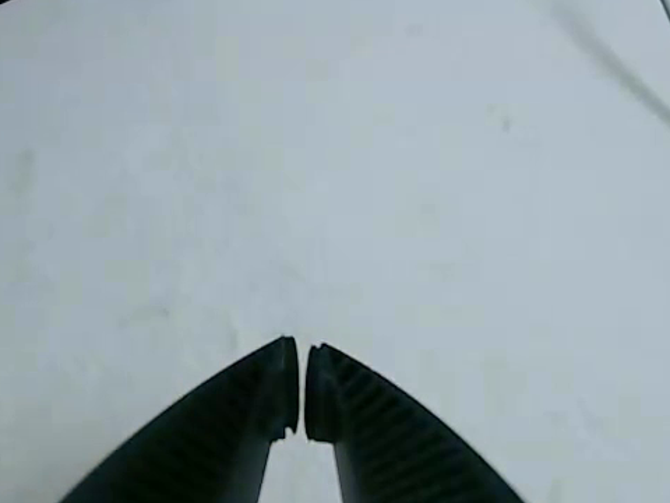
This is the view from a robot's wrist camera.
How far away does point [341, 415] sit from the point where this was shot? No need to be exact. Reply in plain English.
The z-distance from the camera to point [341, 415] is 11 cm.

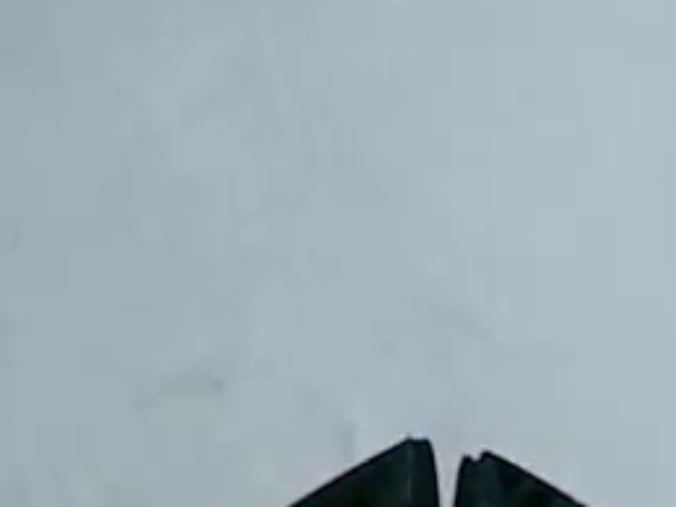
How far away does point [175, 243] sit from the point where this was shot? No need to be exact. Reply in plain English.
The z-distance from the camera to point [175, 243] is 31 cm.

